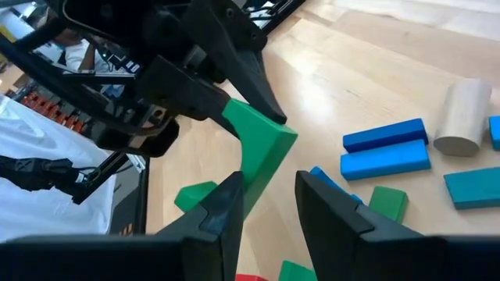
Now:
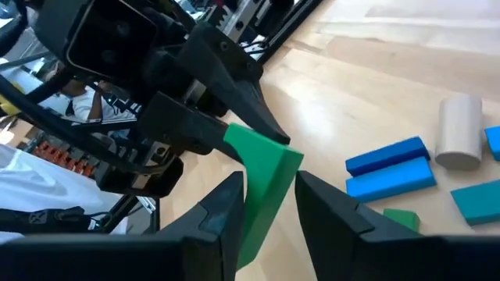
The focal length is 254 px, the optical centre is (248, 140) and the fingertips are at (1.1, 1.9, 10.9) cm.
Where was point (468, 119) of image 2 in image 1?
[474, 106]
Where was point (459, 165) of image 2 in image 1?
[457, 150]
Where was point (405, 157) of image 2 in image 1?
[404, 138]
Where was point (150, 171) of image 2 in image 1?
[146, 133]
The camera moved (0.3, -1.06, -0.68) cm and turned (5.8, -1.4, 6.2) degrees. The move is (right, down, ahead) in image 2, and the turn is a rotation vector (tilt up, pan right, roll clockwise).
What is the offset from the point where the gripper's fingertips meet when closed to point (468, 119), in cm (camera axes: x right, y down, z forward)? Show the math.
In image 1: (474, 106)
Lens distortion: small, but the point shifts too little to triangulate reliably
Depth by eye ≈ 20.8 cm
Right of the camera ≈ 18.2 cm
Down from the camera ≈ -1.7 cm
Offset = (right, down, depth) - fingertips = (18.2, -1.7, 20.8) - (1.1, 1.9, 10.9) = (17.1, -3.6, 9.9) cm
Between the fingers? no
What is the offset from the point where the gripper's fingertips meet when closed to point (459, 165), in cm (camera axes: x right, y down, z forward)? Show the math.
In image 1: (457, 150)
Lens distortion: small
With the camera's turn undone = (457, 150) rotated by (-5.8, 1.4, -6.2) degrees = (470, 153)
Shift in y = 153 - 165 = -12 px
Pixels from centre = 153 - 140 = 13 px
Depth = (focal length × move down - pixels from centre × move ahead) / shift = (254 × (-1.06) - 13 × (-0.68)) / (-12) = (-269.24 - (-8.84)) / (-12) = -260.4 / (-12) = 21.7 cm
Right of the camera ≈ 18.3 cm
Down from the camera ≈ 2.1 cm
Offset = (right, down, depth) - fingertips = (18.3, 2.1, 21.7) - (1.1, 1.9, 10.9) = (17.2, 0.2, 10.8) cm
Between the fingers? no
